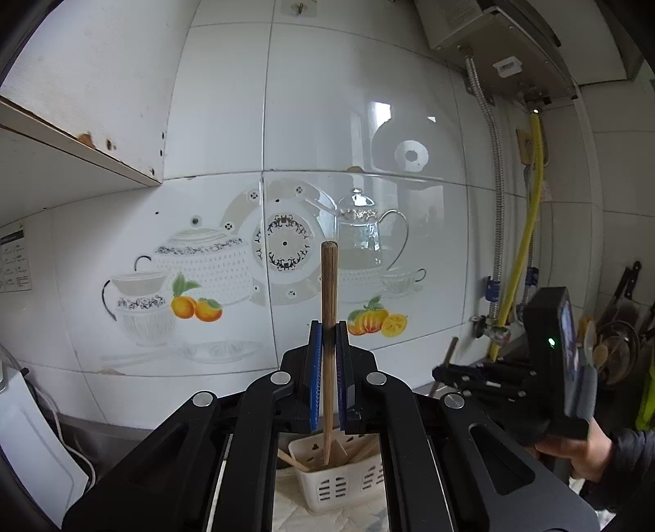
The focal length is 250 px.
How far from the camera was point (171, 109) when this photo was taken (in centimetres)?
22.0

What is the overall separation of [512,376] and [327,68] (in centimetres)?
42.7

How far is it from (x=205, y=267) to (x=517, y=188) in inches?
23.88

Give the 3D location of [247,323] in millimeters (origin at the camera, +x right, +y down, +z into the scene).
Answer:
(-101, 71, 293)

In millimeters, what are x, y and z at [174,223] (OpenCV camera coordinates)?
(-179, -48, 248)

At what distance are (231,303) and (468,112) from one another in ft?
1.68

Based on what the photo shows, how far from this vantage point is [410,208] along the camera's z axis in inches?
13.47

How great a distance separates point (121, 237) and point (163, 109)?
0.16m

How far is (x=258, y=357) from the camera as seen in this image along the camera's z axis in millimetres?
303

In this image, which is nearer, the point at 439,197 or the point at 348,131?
the point at 348,131

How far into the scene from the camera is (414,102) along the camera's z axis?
0.32m

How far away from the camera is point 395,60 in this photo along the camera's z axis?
0.30 meters

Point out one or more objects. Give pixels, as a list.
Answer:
- chopstick (328, 287)

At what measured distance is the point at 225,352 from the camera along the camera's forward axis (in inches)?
11.34

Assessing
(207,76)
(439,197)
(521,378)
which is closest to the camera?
(521,378)

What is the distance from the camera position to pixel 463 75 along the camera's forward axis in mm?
348

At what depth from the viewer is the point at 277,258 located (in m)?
0.29

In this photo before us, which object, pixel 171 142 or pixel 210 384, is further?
pixel 210 384
